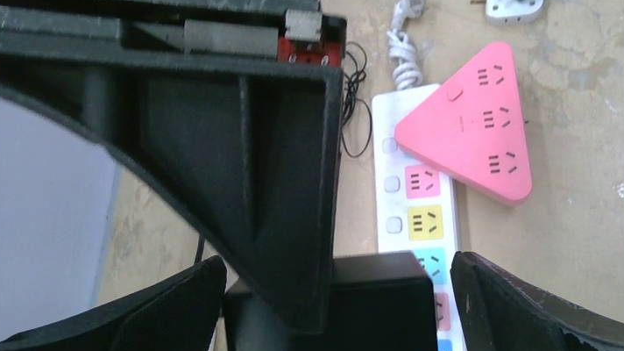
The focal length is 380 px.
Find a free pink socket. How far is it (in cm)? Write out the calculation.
Pixel: (460, 132)
Edges: (444, 84), (531, 183)
Size in pixels = √((531 − 444)² + (183 − 84)²) = 132 px
Physical size ≈ 12.2 cm
Distance = focal length × physical size ÷ size in pixels = 380 × 12.2 ÷ 132 = 35.1 cm
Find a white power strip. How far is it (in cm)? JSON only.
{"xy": [416, 207], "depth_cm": 37.3}
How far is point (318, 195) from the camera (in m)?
0.100
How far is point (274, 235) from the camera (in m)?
0.104
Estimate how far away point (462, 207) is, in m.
0.389
